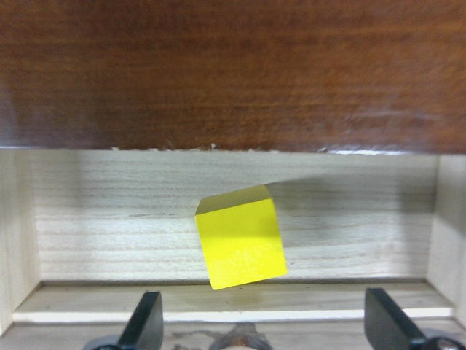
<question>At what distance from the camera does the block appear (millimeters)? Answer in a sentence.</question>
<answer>The depth of the block is 215 mm.</answer>
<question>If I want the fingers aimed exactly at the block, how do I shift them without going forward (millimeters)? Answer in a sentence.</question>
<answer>To center the block on the tool axis, the gripper moves 11 mm left and 21 mm up.</answer>
